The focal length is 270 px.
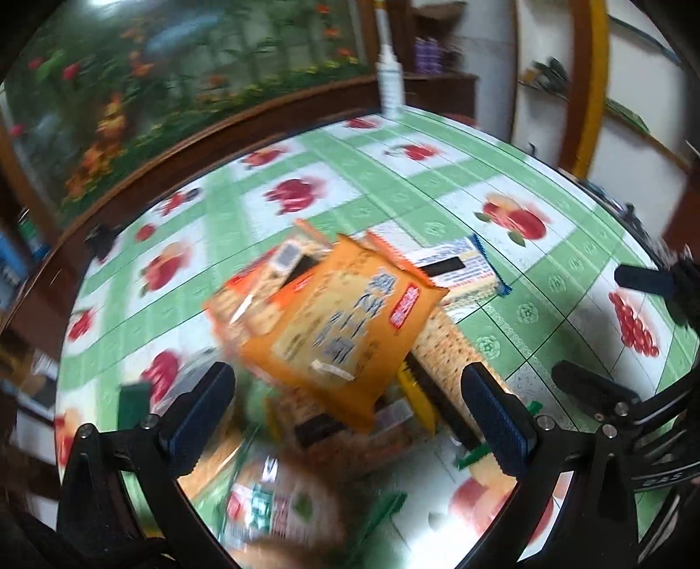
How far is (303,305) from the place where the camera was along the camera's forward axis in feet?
0.476

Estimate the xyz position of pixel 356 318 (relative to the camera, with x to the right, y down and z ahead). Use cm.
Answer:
(0.5, 1.5, 14.0)

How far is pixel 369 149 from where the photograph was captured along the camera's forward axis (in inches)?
15.29

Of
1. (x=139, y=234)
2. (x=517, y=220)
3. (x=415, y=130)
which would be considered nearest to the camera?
(x=517, y=220)

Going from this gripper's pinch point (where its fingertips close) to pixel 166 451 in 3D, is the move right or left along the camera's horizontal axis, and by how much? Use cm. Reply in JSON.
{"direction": "left", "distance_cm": 5.1}

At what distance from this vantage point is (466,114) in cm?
117.5

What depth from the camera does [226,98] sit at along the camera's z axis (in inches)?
32.79

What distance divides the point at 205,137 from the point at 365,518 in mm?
1183

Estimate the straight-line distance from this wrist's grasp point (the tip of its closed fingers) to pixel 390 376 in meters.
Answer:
0.025

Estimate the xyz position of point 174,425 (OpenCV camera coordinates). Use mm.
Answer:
(-52, 41, 61)

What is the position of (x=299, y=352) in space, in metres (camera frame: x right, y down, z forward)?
(-0.025, 0.032, 0.134)

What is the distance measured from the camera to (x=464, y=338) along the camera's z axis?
0.145m

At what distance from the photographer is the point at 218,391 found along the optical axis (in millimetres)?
87

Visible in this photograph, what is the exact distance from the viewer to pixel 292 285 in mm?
172

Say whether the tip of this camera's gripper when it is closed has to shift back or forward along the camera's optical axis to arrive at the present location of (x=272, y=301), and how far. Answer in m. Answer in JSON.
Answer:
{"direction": "forward", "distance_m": 0.037}

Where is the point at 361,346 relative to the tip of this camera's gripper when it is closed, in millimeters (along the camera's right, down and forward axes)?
(8, -6, 4)

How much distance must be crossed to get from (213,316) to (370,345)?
15.2cm

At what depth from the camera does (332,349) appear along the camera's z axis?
13.4cm

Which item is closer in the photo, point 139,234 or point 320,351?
point 320,351

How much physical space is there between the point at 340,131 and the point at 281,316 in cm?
44.8

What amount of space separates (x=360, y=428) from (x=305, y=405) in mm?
41

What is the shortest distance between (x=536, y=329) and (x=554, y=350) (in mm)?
23

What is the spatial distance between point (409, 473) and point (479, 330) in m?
0.114

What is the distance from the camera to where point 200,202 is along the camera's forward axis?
38.1 centimetres

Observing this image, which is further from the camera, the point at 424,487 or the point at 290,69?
the point at 290,69

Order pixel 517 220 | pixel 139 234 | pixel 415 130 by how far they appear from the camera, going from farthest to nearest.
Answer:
1. pixel 415 130
2. pixel 139 234
3. pixel 517 220

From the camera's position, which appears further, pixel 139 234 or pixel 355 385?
pixel 139 234
